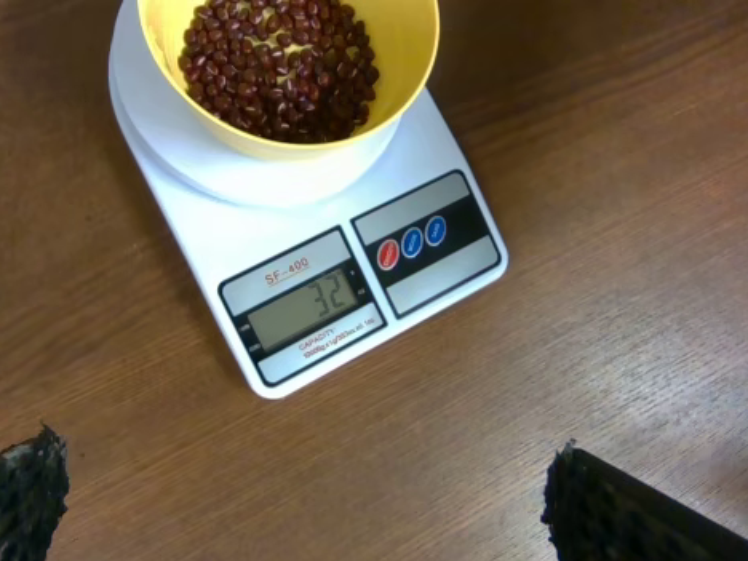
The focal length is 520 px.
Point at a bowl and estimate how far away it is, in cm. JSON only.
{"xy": [405, 74], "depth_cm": 22.6}
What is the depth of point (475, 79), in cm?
30.8
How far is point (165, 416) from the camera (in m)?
0.253
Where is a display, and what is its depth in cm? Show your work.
Pixel: (323, 298)
Endpoints: (256, 333), (349, 285)
Apparent size = √((349 − 256)² + (333 − 285)²) = 105 px
Real size ≈ 5.1 cm
Depth = focal length × real size ÷ apparent size = 520 × 5.1 ÷ 105 = 25.3 cm
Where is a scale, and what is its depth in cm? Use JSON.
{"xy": [341, 242], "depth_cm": 25.8}
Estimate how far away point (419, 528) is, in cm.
26.5
